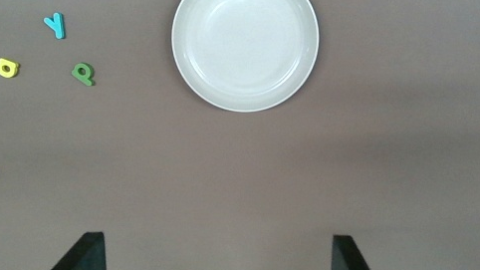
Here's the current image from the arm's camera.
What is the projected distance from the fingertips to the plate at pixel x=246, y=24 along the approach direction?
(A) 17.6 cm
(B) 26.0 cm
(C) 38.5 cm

C

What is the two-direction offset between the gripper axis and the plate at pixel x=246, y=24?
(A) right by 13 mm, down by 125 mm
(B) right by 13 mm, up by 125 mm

B

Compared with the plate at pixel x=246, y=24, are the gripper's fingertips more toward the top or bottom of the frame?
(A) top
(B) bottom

B

